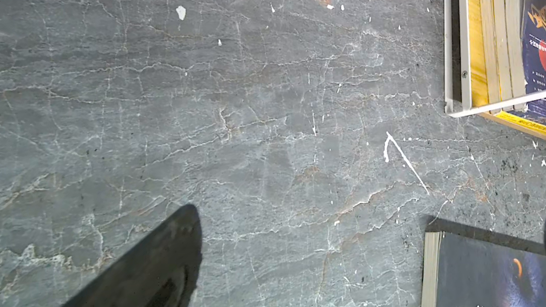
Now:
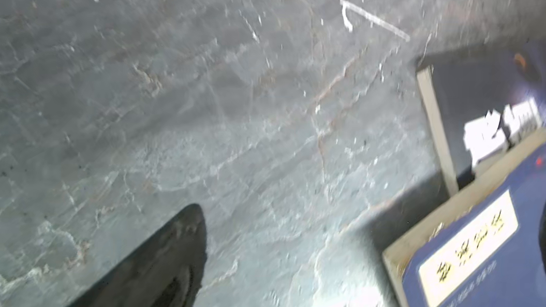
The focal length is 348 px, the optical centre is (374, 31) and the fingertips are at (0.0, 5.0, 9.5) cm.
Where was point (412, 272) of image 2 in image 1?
out of view
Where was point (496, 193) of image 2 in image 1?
out of view
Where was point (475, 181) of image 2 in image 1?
out of view
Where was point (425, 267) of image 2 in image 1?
out of view
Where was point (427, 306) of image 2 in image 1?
out of view
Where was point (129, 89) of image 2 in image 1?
[207, 128]
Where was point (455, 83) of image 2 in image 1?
[457, 260]
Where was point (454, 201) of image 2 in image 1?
out of view
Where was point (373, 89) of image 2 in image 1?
[386, 228]
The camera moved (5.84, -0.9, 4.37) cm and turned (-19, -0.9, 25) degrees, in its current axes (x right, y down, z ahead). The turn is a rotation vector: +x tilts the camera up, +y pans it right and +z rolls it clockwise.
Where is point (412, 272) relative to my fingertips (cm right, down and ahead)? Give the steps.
Same point in image 1: out of view, so can't triangulate
Depth by eye ≈ 22.0 cm
Right of the camera ≈ 2.4 cm
Down from the camera ≈ 14.3 cm
Offset = (right, down, depth) - fingertips = (2.4, 14.3, 22.0) - (0.0, 5.0, 9.5) = (2.4, 9.3, 12.5) cm
Would the fingertips close on that exact spot? no
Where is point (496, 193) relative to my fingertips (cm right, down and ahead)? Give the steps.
Same point in image 1: out of view, so can't triangulate
Depth by eye ≈ 25.9 cm
Right of the camera ≈ 9.1 cm
Down from the camera ≈ 11.3 cm
Offset = (right, down, depth) - fingertips = (9.1, 11.3, 25.9) - (0.0, 5.0, 9.5) = (9.1, 6.3, 16.4) cm
Would the fingertips close on that exact spot? no
